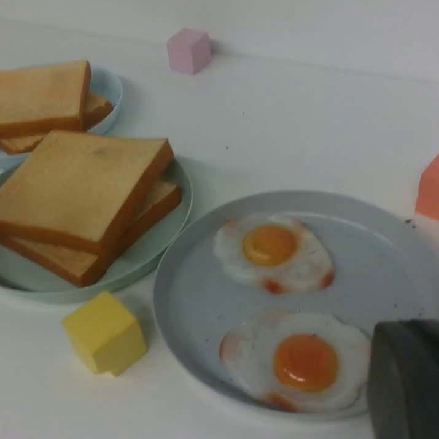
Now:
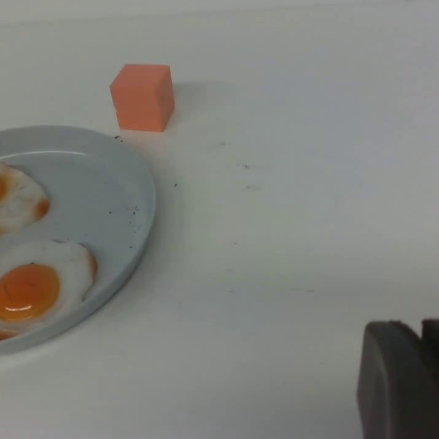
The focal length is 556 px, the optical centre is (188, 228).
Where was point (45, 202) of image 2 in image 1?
[332, 274]
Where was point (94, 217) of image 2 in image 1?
[377, 304]
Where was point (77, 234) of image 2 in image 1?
[358, 317]
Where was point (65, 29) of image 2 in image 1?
[370, 82]
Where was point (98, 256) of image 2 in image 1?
hidden
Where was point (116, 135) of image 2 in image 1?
[409, 218]
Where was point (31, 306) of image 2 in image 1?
[309, 379]
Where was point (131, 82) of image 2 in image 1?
out of view
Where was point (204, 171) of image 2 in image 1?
out of view
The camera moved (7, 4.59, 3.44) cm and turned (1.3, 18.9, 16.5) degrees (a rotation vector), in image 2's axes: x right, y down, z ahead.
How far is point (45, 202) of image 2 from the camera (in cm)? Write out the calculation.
Match in image 1: (332, 274)
Lens distortion: small
Corrected for the turn = (332, 274) rotated by (-1.3, -18.9, -16.5) degrees = (157, 269)
Parallax in x = 157 - 45 = 112 px
Pixels from centre = 157 - 188 = -31 px
Depth = (focal length * move right - pixels from centre * move ahead) / parallax = (556 * 7 - (-31) * 3.44) / 112 = (3892 - (-106.64)) / 112 = 3998.64 / 112 = 35.7 cm
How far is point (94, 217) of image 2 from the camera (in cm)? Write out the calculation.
Match in image 1: (377, 304)
Lens distortion: small
Corrected for the turn = (377, 304) rotated by (-1.3, -18.9, -16.5) degrees = (204, 284)
Parallax in x = 204 - 94 = 110 px
Pixels from centre = 204 - 188 = 16 px
Depth = (focal length * move right - pixels from centre * move ahead) / parallax = (556 * 7 - 16 * 3.44) / 110 = (3892 - 55.04) / 110 = 3836.96 / 110 = 34.9 cm
